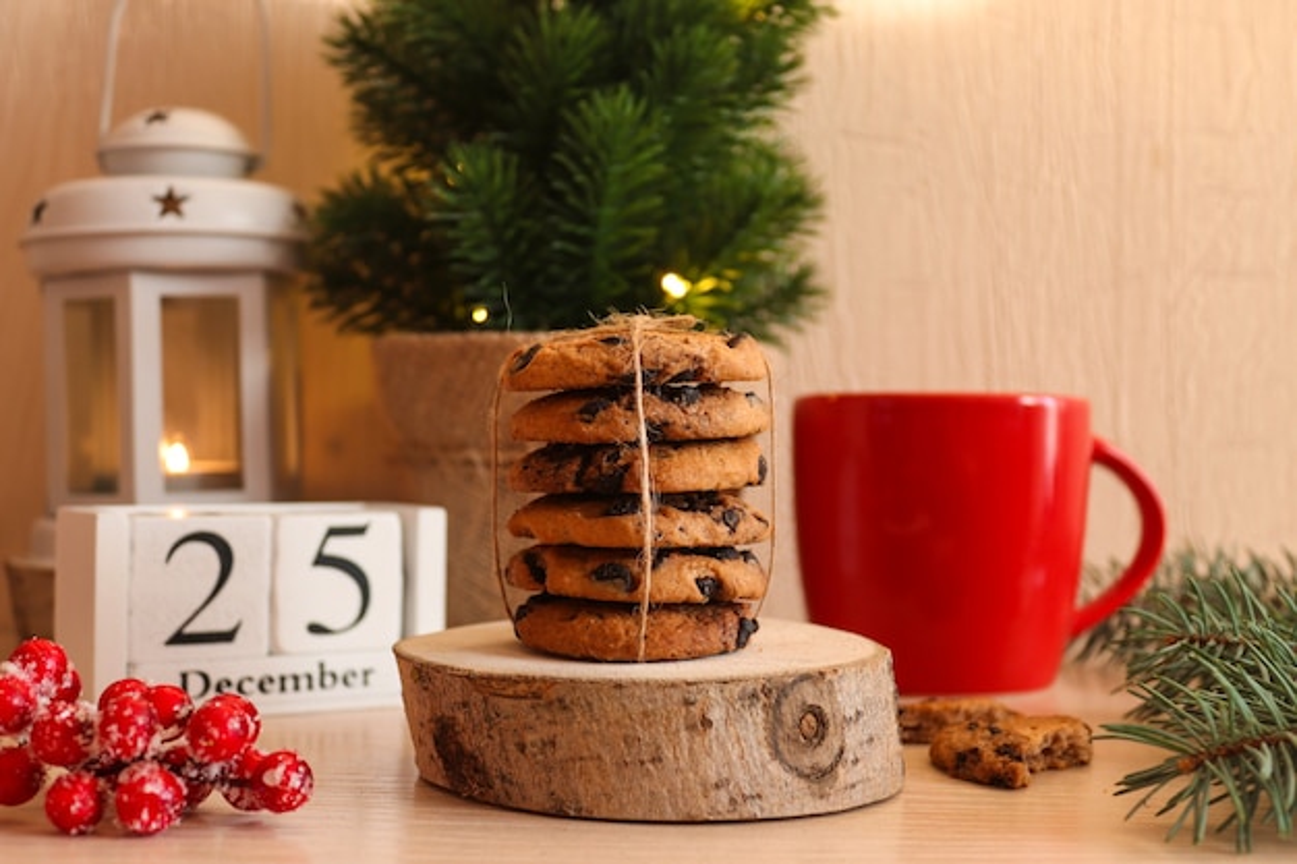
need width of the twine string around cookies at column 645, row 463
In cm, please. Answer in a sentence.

For the twine string around cookies at column 645, row 463, the width is 7.6 centimeters.

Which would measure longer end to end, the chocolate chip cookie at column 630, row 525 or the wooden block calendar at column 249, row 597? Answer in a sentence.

Between the chocolate chip cookie at column 630, row 525 and the wooden block calendar at column 249, row 597, the one that would be longer end to end is the wooden block calendar.

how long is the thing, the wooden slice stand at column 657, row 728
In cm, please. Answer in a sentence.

In real life, the wooden slice stand at column 657, row 728 is about 12.5 centimeters long.

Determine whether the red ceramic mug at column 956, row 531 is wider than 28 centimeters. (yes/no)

no

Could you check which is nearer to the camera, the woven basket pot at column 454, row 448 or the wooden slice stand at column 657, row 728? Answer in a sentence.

Looking at the woven basket pot at column 454, row 448 and the wooden slice stand at column 657, row 728, the camera sits closer to the wooden slice stand.

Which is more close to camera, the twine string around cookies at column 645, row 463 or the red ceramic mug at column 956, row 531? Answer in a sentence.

In this photo, of the twine string around cookies at column 645, row 463 and the red ceramic mug at column 956, row 531, the one closer to the camera is the twine string around cookies.

